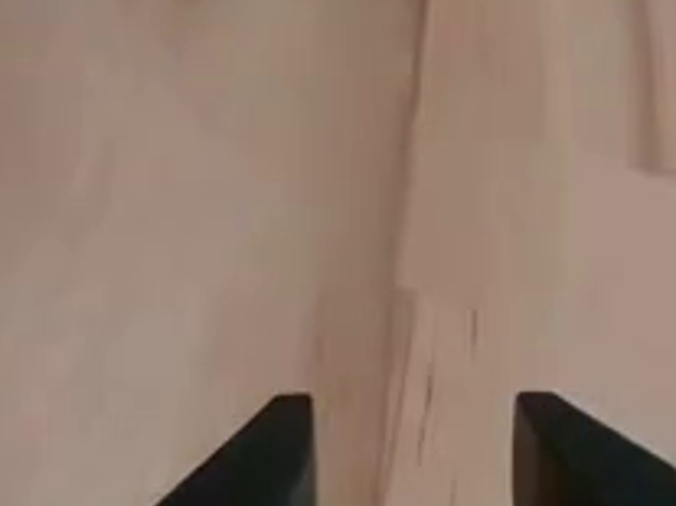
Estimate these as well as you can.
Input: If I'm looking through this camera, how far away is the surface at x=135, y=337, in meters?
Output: Approximately 0.236 m.
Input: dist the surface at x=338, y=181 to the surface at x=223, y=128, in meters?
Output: Just about 0.033 m.
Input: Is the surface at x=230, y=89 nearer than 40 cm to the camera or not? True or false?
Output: true
